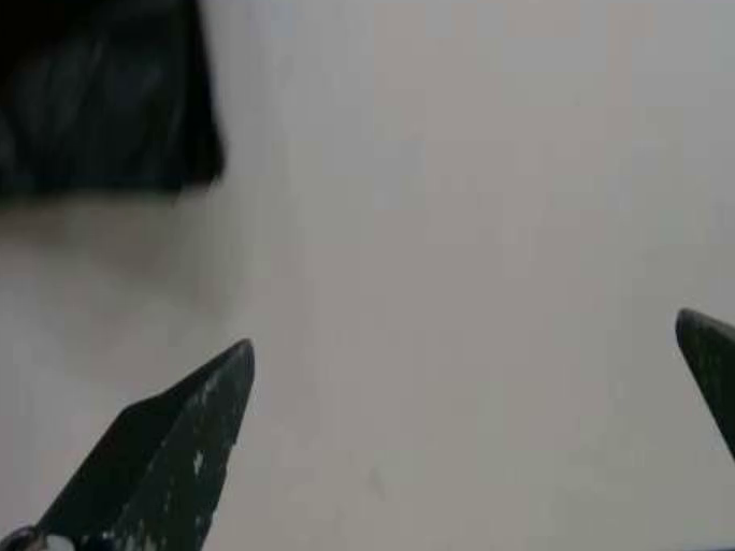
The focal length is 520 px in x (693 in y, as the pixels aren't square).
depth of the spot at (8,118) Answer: Approximately 0.389 meters
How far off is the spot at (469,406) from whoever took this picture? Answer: Approximately 0.516 meters
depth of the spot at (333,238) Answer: Approximately 0.472 meters
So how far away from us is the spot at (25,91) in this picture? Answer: Approximately 0.380 meters
